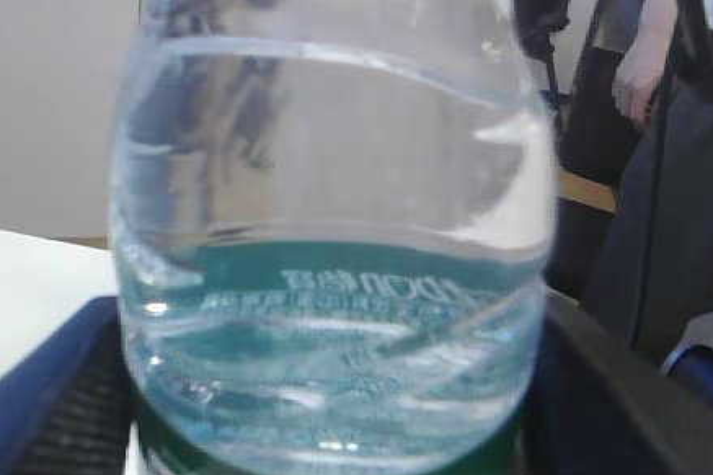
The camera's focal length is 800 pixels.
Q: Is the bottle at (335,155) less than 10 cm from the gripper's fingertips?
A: Yes.
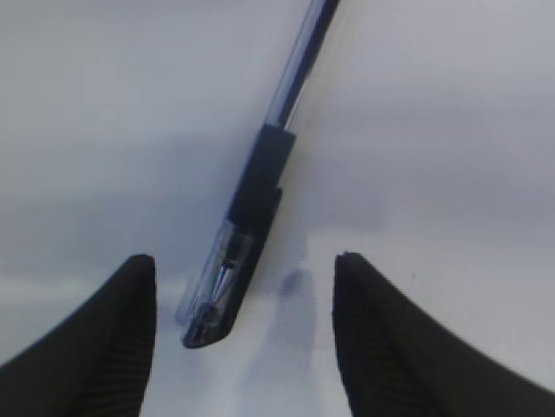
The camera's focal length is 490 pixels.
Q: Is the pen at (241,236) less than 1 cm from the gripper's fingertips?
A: No.
